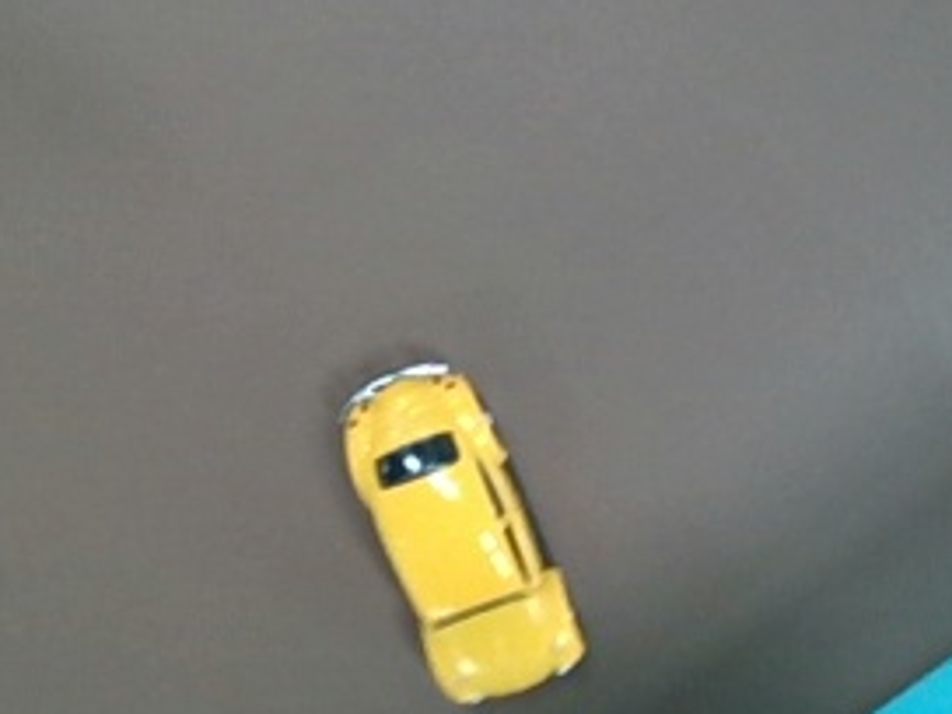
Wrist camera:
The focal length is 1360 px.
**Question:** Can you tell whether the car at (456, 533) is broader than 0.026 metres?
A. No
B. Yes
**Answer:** B.

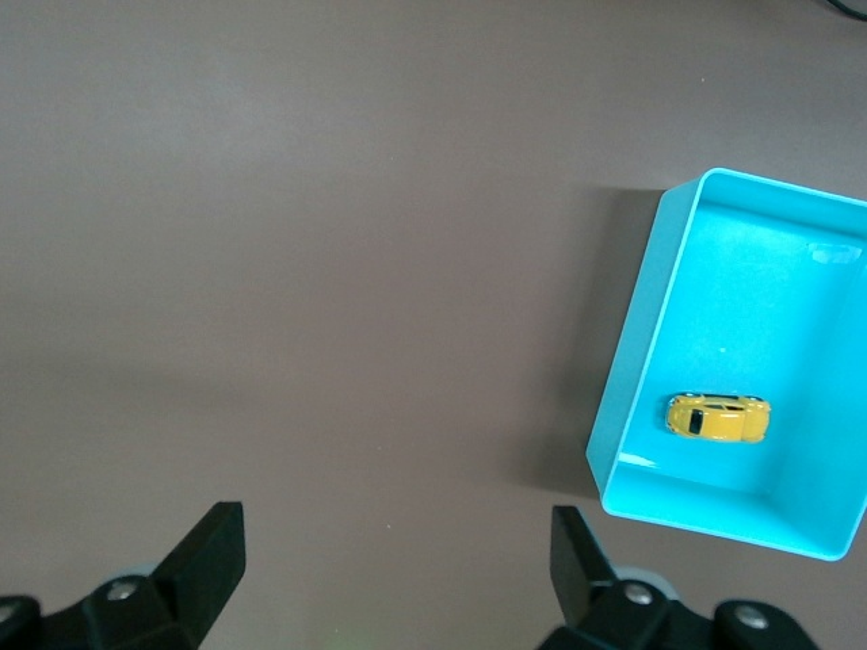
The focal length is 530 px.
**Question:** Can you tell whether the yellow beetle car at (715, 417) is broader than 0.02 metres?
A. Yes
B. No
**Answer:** A.

